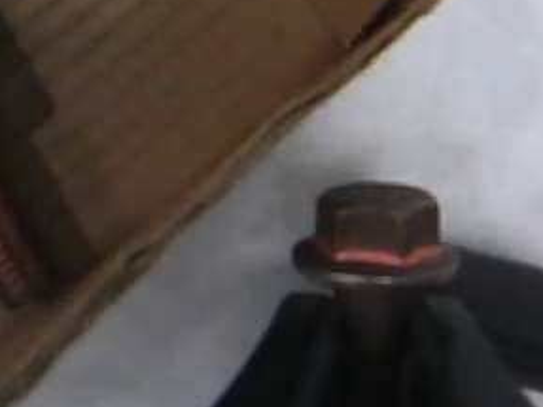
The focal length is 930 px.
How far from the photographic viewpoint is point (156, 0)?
14.3cm

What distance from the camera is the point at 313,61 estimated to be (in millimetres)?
144

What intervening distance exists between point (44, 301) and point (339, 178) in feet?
0.15

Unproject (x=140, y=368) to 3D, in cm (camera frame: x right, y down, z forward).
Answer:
(-1.9, 2.4, 14.4)

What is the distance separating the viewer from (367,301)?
10.9 cm

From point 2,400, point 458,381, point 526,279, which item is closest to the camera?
point 458,381

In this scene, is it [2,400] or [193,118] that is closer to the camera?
[2,400]

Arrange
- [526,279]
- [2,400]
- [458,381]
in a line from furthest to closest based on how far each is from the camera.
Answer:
[526,279], [2,400], [458,381]

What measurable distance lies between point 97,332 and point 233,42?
0.05 m

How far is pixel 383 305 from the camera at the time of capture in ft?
0.36

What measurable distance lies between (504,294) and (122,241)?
0.185 ft

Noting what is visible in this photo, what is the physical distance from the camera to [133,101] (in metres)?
0.14

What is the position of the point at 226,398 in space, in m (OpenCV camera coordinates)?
(-0.004, 0.018, 0.092)

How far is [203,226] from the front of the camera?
14.5 cm

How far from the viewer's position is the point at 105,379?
5.67 inches

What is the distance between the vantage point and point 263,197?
0.479 ft

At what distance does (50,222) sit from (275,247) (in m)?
0.03

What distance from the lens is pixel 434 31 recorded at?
14.8 cm

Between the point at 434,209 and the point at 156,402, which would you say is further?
the point at 156,402

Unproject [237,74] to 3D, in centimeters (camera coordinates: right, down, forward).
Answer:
(-0.5, -2.0, 14.4)

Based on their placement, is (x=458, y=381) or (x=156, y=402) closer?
(x=458, y=381)

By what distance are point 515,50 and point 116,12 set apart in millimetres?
64

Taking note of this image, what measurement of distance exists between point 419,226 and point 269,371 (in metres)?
0.03
